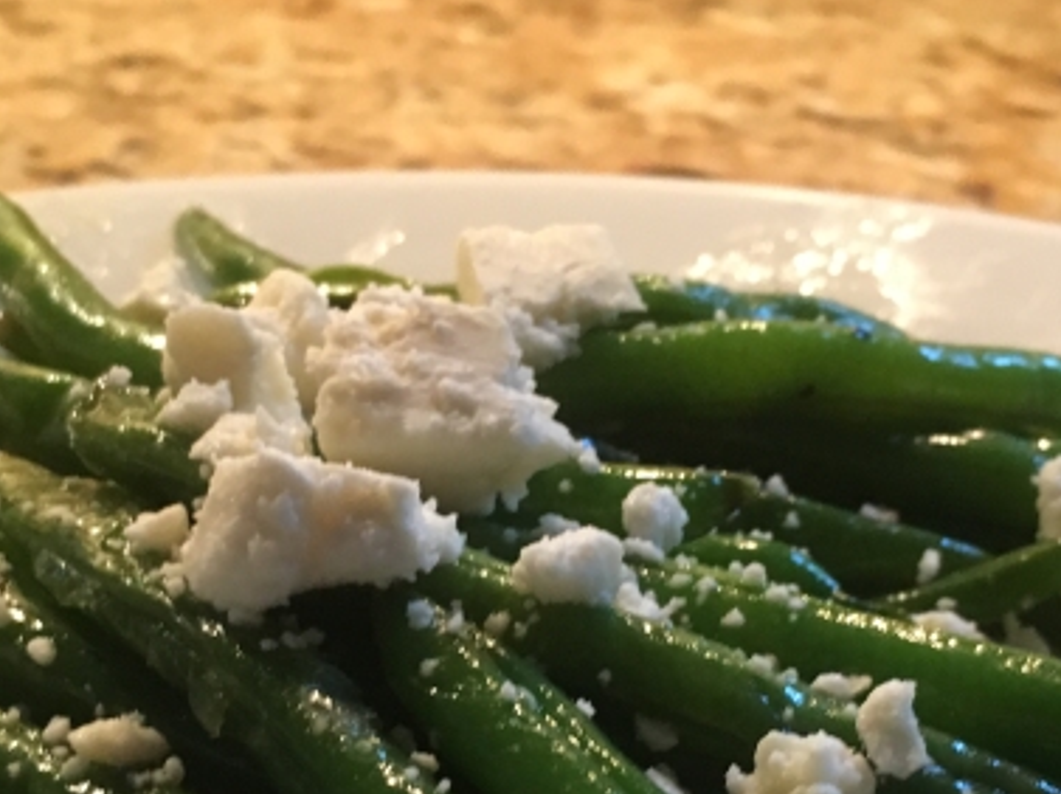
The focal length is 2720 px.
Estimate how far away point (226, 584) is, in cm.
18.9
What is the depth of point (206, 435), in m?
0.20
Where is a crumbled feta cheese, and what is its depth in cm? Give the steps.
Pixel: (308, 530)
Edge pixels: (187, 542), (454, 522)
Apparent size = √((454 − 187)² + (542 − 522)²) = 268 px
Actual size ≈ 1.9 cm
Depth = focal length × actual size ÷ apparent size = 2720 × 1.9 ÷ 268 = 19.3 cm
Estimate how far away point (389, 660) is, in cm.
19.3
